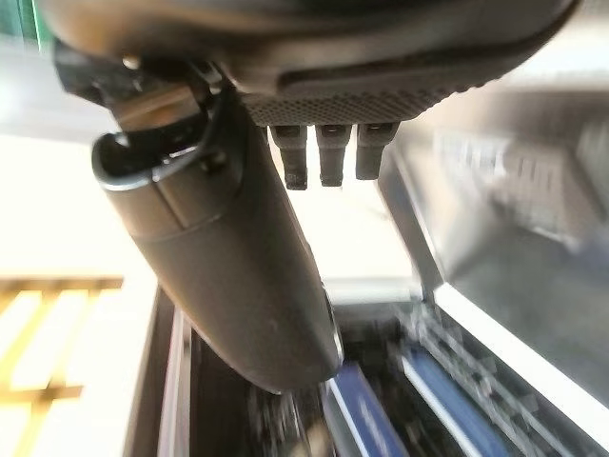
Compute the depth of the spot at pixel <473, 135> in camera coordinates. [millimeters]

That's 234mm.

Which one is less deep in the scene, the spot at pixel <541, 94> or the spot at pixel <590, 312>?

The spot at pixel <541, 94> is in front.

the depth at the spot at pixel <284, 300>, in millimeters?

That's 68mm.

Is the spot at pixel <115, 112> at a shallower depth than the spot at pixel <583, 154>? (Y/N)

Y

Guess how far the spot at pixel <506, 130> is from the lens. [millimeters]

Close to 206mm.

Between the spot at pixel <473, 135> and the spot at pixel <541, 94>, how far is it, in millimeters?

That's roughly 59mm.

Next, the distance between the spot at pixel <590, 312> and the spot at pixel <506, 130>. [millimeters]

roughly 142mm

